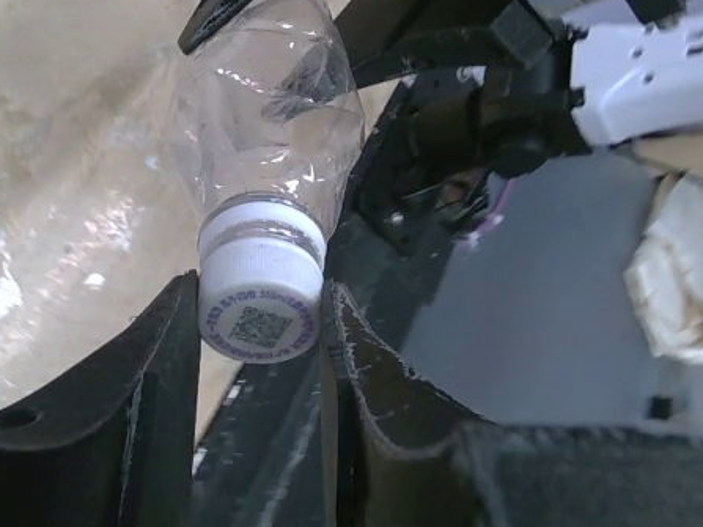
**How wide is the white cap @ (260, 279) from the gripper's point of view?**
about 2.7cm

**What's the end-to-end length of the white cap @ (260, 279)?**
about 3.8cm

